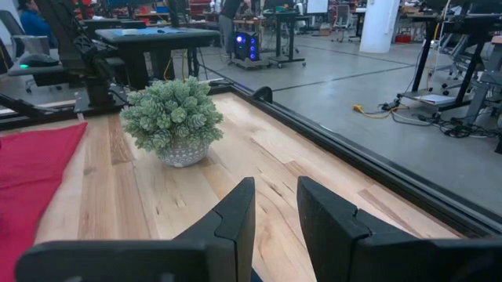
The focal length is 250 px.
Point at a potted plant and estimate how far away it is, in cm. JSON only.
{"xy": [171, 117], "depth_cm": 35.4}
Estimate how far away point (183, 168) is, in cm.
43.0
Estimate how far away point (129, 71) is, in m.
1.03
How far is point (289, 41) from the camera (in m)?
4.59
